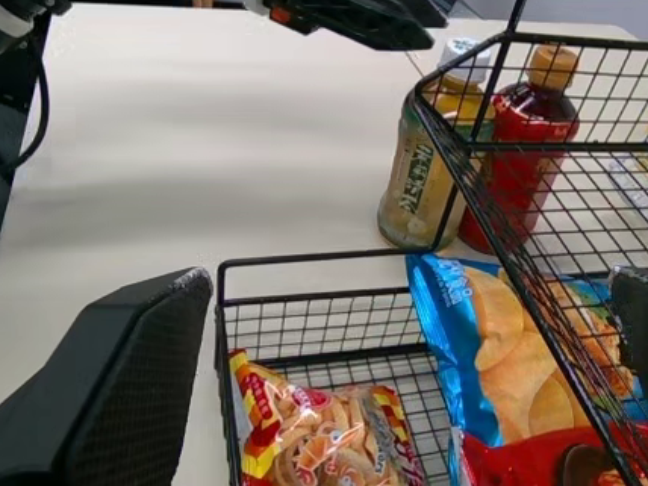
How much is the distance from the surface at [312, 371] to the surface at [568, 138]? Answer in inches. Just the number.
8.6
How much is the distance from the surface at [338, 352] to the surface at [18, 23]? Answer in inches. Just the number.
10.5
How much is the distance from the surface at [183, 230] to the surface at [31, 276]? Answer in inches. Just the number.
3.9
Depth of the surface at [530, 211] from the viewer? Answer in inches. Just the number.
15.7
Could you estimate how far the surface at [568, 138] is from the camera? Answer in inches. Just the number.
14.5
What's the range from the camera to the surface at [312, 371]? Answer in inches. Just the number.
13.6
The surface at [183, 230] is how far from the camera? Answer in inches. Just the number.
16.6
